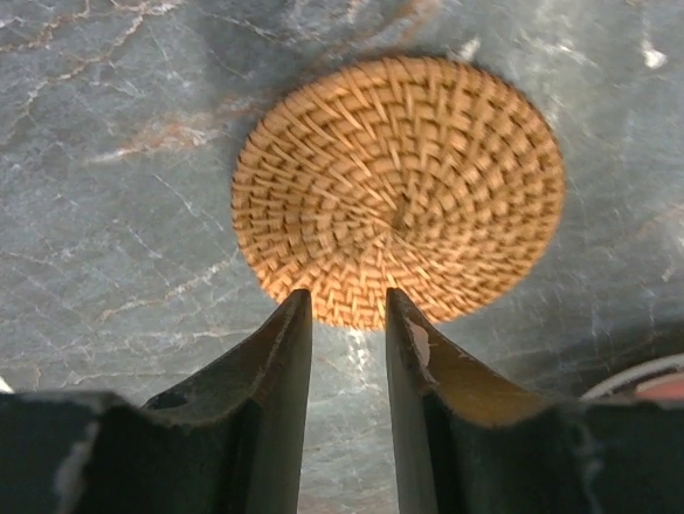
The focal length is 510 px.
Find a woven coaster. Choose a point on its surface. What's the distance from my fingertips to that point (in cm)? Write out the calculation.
Where the fingertips would meet: at (346, 298), depth ≈ 14.9 cm
Woven coaster: at (398, 189), depth ≈ 14.1 cm
Forward = object depth - fingertip depth = 14.1 - 14.9 = -0.8 cm
Right of the fingertips ≈ 1.5 cm
Down from the fingertips ≈ -3.1 cm
Distance = sqrt(forward^2 + right^2 + down^2) = sqrt((-0.8)^2 + 1.5^2 + (-3.1)^2) = 3.5 cm
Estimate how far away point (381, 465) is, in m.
0.268
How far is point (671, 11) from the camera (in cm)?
11.7
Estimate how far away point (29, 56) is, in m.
0.120
